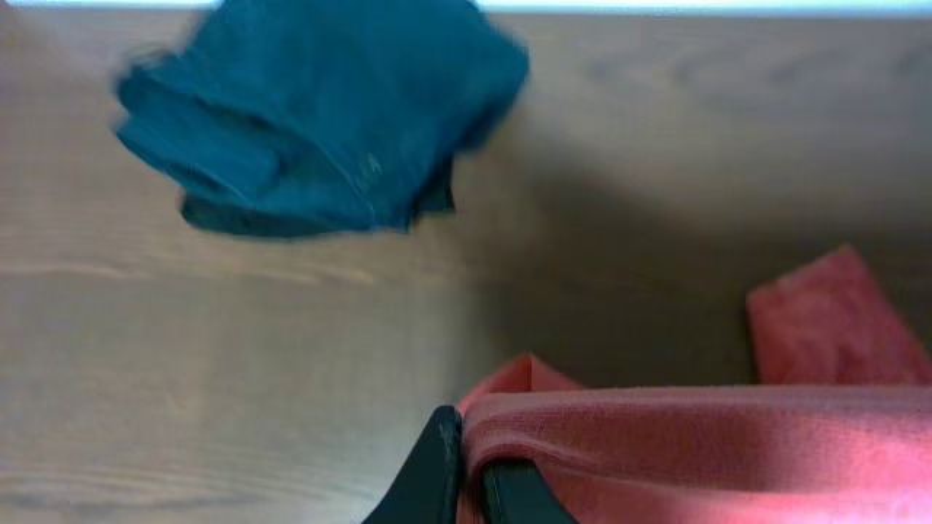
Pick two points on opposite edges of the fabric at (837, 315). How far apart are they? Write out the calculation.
Actual size: about 12.7 cm
Edges: (750, 315), (896, 315)
Size in the image = 896 - 750 = 146 px
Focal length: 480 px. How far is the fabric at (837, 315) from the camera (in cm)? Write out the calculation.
Distance from the camera = focal length * actual size / size in the image = 480 * 12.7 / 146 = 41.8 cm
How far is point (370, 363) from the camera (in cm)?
40.9
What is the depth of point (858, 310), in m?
0.407
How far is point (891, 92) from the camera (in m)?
0.496
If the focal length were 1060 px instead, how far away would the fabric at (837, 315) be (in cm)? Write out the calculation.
Distance from the camera = focal length * actual size / size in the image = 1060 * 12.7 / 146 = 92.2 cm
